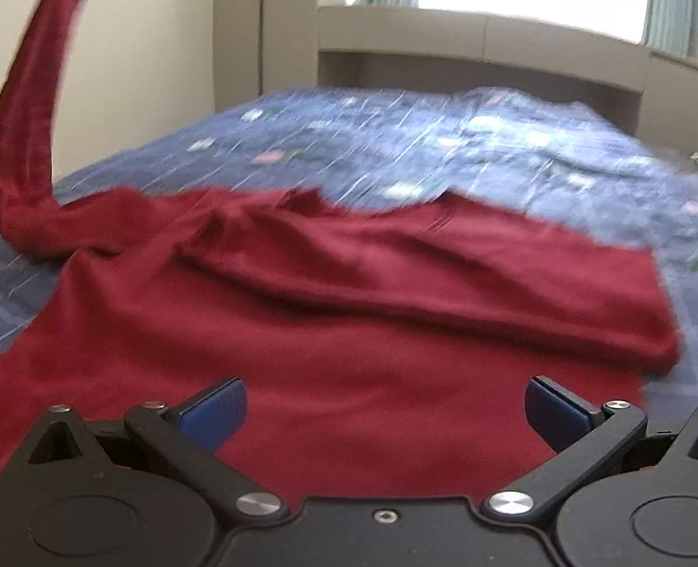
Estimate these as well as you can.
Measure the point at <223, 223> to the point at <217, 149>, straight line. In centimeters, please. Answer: 35.6 centimeters
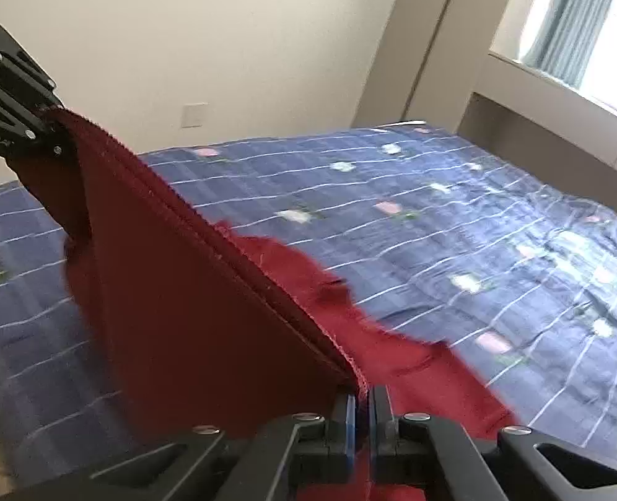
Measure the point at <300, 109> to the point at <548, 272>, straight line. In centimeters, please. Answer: 147.6 centimeters
